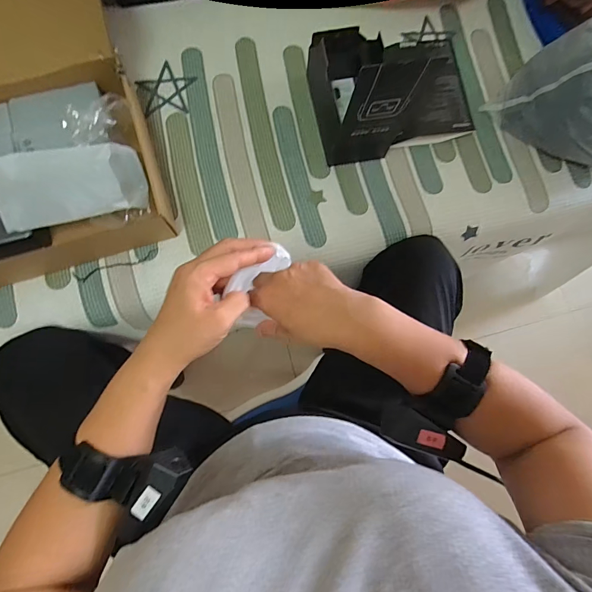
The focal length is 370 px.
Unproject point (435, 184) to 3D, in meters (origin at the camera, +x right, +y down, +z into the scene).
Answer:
(0.235, -0.187, 0.618)

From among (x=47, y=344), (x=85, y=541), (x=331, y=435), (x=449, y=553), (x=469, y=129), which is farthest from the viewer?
(x=469, y=129)

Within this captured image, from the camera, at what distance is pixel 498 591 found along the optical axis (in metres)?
0.187

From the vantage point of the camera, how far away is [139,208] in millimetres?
525

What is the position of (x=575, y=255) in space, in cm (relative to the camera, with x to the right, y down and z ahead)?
(67.6, -9.7, 88.9)

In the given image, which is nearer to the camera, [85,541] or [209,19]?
[85,541]

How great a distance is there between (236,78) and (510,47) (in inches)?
19.88

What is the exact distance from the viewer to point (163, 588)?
203 millimetres

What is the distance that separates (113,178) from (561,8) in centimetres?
78.9

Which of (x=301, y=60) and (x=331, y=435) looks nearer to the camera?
(x=331, y=435)

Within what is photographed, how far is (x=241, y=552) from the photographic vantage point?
22.2 centimetres

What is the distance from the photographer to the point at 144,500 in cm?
28.1

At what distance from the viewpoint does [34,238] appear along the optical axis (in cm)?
52.8

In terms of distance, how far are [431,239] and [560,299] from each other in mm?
726

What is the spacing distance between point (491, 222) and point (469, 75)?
266mm

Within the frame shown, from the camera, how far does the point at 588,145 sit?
55.4cm

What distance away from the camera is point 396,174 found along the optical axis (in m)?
0.620

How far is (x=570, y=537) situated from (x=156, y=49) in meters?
0.811

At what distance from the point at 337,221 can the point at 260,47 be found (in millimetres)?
341

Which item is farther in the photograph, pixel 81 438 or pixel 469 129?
pixel 469 129

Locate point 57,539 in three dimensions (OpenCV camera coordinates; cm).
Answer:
(-17.2, 17.6, 26.6)

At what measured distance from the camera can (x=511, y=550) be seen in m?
0.214

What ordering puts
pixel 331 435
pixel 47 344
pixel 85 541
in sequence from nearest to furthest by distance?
pixel 85 541
pixel 331 435
pixel 47 344
